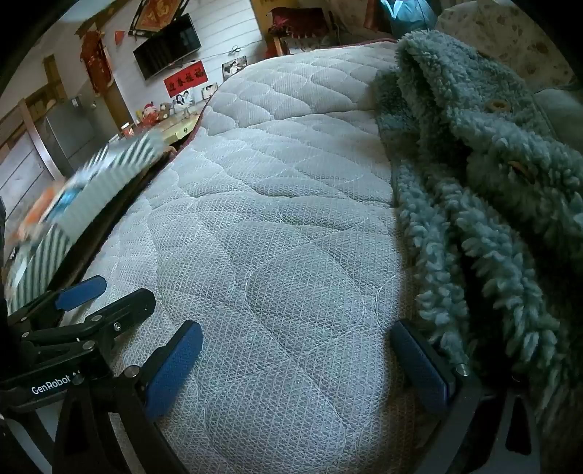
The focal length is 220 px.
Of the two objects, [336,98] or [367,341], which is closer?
[367,341]

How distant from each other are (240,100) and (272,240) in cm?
38.4

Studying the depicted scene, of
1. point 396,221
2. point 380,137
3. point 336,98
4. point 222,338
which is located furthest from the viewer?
point 336,98

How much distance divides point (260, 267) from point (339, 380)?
0.077 metres

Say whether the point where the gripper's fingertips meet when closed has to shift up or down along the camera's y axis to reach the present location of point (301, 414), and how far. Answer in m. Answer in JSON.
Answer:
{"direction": "down", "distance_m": 0.030}

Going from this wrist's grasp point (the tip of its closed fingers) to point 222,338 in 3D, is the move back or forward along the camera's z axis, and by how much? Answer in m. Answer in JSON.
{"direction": "back", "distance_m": 0.022}

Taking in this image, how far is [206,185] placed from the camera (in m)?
0.209

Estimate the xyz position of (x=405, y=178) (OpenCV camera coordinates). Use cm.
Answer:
(9.3, -6.8, 16.3)

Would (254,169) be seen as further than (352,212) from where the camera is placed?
Yes

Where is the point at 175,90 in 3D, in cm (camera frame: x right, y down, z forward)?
(-113.8, -161.7, 148.7)

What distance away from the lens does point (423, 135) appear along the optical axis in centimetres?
17.3

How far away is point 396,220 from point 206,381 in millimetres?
152

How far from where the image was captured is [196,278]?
134 mm

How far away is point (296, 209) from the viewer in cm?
16.3

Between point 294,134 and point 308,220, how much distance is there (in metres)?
0.196

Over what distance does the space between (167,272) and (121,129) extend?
180.6 cm

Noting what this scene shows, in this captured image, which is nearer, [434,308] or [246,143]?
[434,308]

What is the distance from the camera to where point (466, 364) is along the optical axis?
0.062 metres

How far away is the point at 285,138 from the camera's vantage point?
0.904ft

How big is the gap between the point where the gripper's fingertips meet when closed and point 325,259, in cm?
4.1

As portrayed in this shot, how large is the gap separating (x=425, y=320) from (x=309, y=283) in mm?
63

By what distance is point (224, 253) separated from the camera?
142 mm

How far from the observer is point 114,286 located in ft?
0.487

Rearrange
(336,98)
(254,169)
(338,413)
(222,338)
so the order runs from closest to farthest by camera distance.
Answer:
(338,413)
(222,338)
(254,169)
(336,98)

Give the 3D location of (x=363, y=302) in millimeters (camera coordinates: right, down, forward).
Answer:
(36, 22, 111)

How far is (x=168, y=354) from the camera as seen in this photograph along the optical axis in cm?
7.2

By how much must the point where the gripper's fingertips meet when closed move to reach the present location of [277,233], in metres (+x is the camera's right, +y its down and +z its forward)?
(-0.012, -0.053, 0.020)
